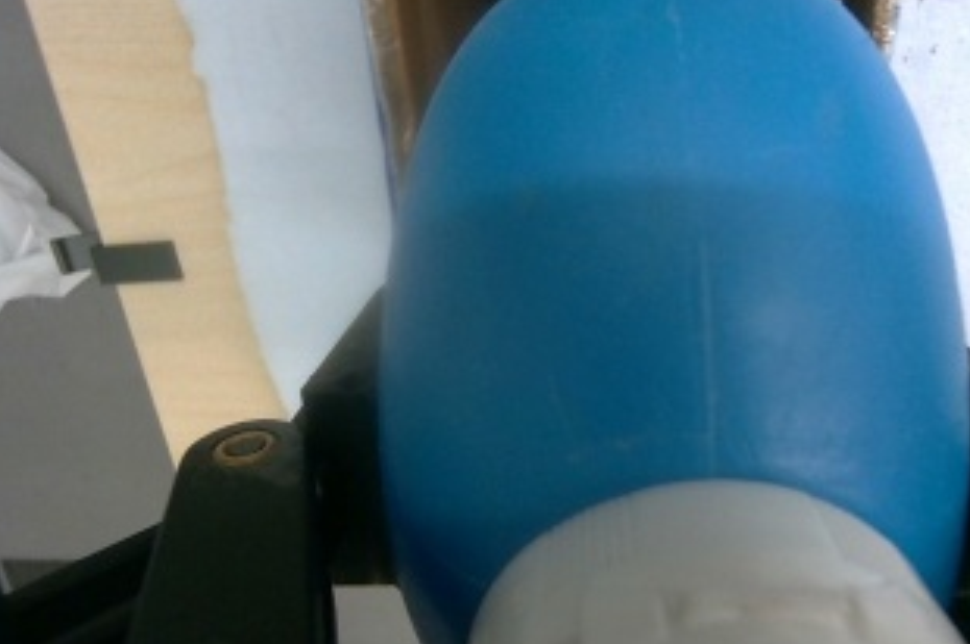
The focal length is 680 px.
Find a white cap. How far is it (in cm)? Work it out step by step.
Pixel: (724, 576)
Endpoints: (502, 576), (915, 576)
Span in the image = 915 - 502 = 413 px
Physical span ~ 3.4 cm
Depth = focal length * physical span / span in the image = 680 * 3.4 / 413 = 5.6 cm
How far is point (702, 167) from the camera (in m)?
0.067
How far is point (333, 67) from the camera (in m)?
0.293
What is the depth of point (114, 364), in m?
1.107
